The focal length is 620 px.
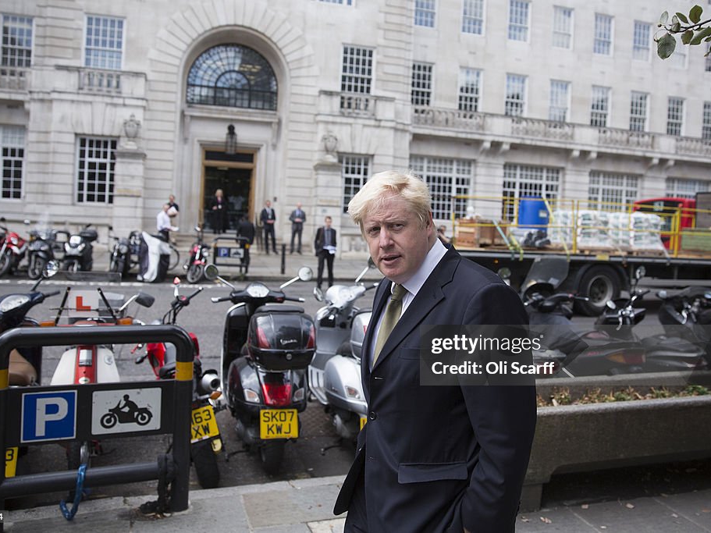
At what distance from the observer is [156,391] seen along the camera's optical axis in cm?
366

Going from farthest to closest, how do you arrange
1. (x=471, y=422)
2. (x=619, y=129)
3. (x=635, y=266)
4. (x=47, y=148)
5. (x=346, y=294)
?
(x=619, y=129)
(x=47, y=148)
(x=635, y=266)
(x=346, y=294)
(x=471, y=422)

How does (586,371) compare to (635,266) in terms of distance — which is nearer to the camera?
(586,371)

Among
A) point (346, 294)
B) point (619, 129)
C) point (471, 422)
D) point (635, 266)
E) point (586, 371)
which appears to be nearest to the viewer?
point (471, 422)

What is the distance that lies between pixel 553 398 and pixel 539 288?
24.9 ft

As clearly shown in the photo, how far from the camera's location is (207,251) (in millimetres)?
17069

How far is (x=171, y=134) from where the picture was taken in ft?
76.2

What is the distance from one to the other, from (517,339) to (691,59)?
105ft

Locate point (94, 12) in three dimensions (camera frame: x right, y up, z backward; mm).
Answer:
(-9615, 9354, -22463)

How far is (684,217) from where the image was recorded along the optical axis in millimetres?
17650

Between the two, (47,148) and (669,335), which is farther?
(47,148)

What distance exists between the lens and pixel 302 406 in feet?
15.1

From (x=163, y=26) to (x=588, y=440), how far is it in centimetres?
2324

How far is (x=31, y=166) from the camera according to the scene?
22.3 meters

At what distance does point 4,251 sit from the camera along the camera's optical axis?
14118 mm

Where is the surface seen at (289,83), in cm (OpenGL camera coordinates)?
(-262, 721, -2429)

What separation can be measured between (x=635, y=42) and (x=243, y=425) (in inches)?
893

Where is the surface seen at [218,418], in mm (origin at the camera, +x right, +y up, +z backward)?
(-1300, -1448, -5840)

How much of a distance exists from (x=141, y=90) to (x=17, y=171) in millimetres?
5701

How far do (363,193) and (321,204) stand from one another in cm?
2203

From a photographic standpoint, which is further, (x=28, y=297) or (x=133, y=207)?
(x=133, y=207)

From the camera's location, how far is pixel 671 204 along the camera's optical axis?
20613 mm

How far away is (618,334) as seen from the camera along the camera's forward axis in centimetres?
464
